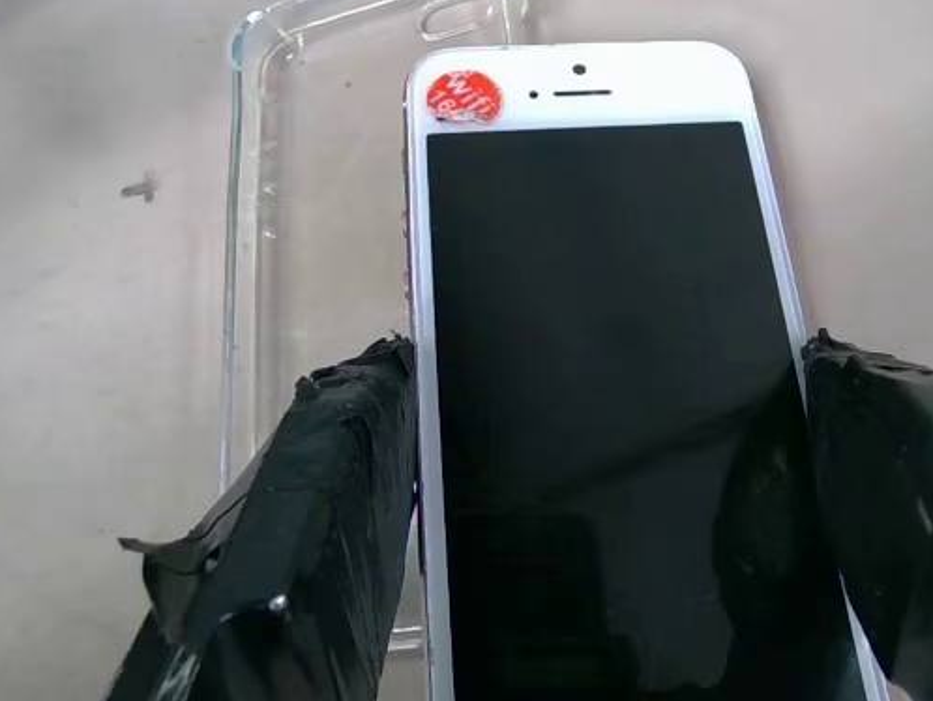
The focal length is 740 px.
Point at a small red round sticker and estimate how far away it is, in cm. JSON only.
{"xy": [465, 96], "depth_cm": 12.4}
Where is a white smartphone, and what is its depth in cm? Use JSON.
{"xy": [636, 602], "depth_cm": 8.9}
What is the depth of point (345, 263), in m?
0.132
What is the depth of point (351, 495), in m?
0.066
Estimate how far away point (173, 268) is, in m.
0.141
